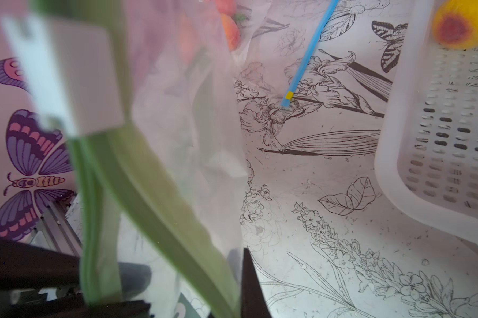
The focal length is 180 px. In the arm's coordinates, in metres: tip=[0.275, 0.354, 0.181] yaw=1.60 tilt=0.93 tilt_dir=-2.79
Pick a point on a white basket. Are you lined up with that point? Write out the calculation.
White basket: pixel (438, 156)
Spot straight below the gripper: (239, 260)
Gap right in the picture ~ 0.177 m
Gap up in the picture ~ 0.092 m
Picture right, in the arm's axes = (cos(yaw), sin(yaw)) = (cos(1.60), sin(1.60)) = (-0.029, 1.000)
Picture up, in the arm's axes = (-sin(yaw), cos(yaw)) = (-1.000, -0.029)
Move = gap right * picture right + gap up * picture up = 0.177 * (-0.029, 1.000) + 0.092 * (-1.000, -0.029) = (-0.097, 0.174) m
New position = tip + move = (0.275, 0.354) + (-0.097, 0.174) = (0.178, 0.528) m
Length of the move = sqrt((-0.097)**2 + 0.174**2) = 0.199 m
Lined up (within 0.02 m)? 0.199 >= 0.02, so no
